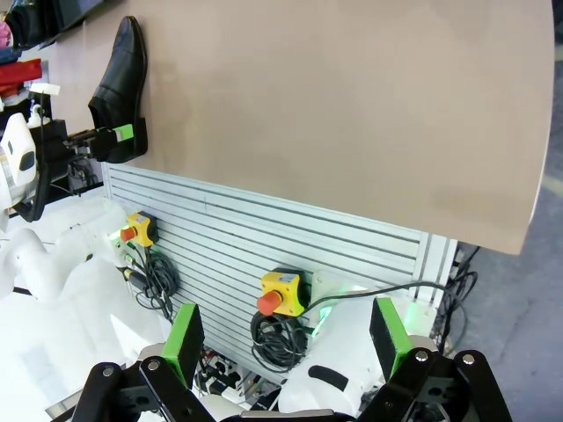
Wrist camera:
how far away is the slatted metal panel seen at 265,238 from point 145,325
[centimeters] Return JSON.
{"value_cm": 80.7}
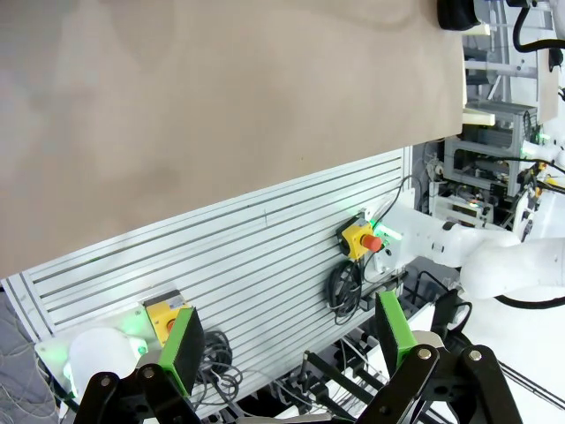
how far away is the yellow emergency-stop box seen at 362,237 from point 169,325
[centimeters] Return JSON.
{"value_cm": 49.4}
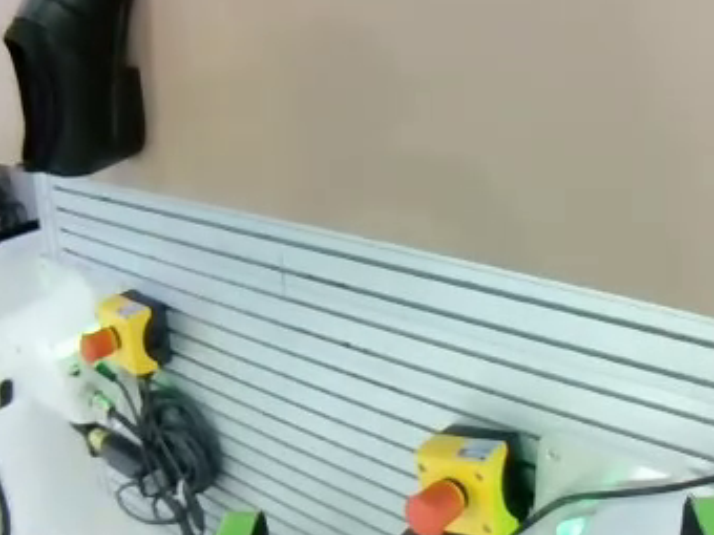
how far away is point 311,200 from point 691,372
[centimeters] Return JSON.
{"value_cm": 28.8}
